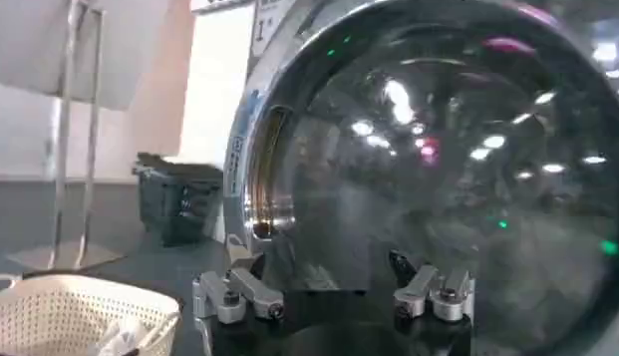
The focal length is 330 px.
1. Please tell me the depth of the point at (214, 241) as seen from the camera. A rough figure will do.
About 1.84 metres.
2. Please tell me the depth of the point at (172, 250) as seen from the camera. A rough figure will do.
About 1.61 metres.
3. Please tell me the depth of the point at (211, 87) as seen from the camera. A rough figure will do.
About 2.03 metres.
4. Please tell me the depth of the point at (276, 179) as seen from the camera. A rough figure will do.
About 0.54 metres.
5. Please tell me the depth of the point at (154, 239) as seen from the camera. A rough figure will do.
About 1.75 metres.
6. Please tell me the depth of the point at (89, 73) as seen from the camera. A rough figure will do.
About 1.39 metres.
